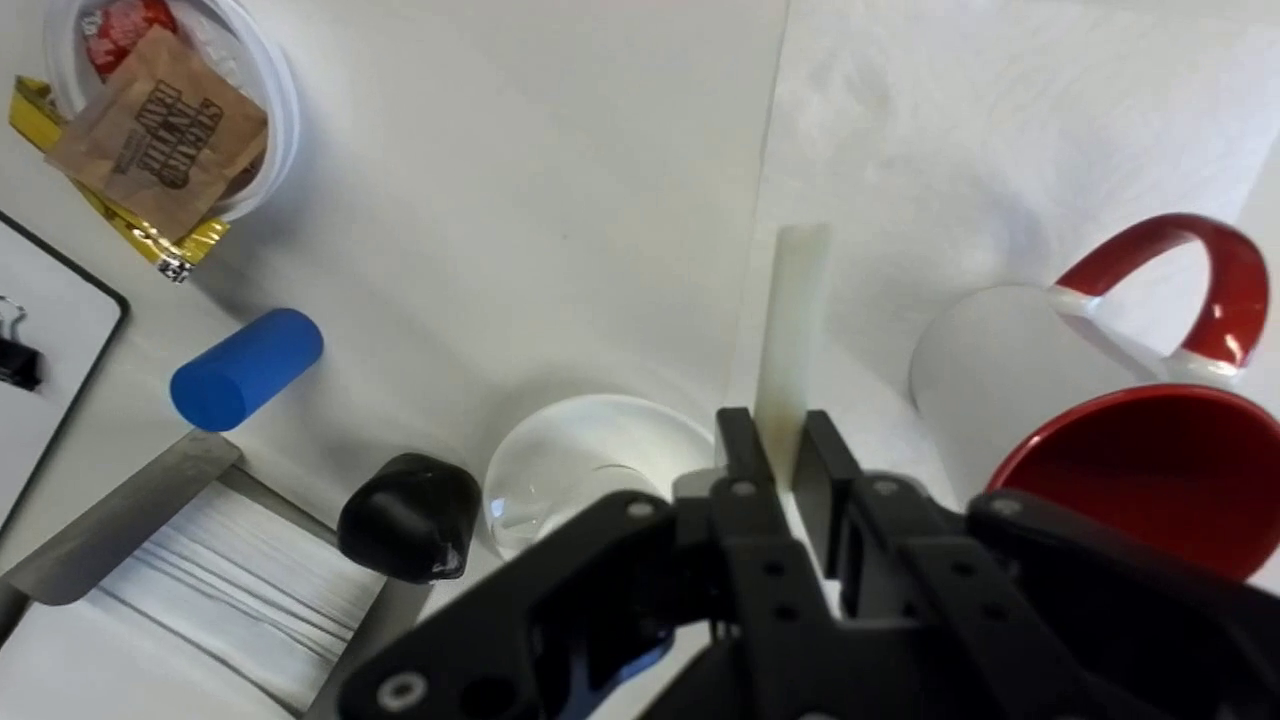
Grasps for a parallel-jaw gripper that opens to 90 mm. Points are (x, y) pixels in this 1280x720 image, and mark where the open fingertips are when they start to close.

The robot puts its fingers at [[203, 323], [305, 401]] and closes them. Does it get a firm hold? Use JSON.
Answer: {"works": true}

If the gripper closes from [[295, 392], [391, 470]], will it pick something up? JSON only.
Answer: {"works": false, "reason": "finger_hits_object"}

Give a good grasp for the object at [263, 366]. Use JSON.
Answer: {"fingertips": [[208, 316], [295, 414]]}

